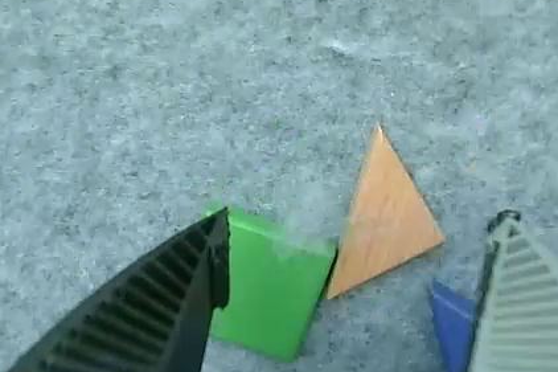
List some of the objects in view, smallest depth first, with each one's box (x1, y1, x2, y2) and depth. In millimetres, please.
- orange wooden triangle block: [327, 124, 444, 298]; 148 mm
- green block: [210, 208, 336, 360]; 154 mm

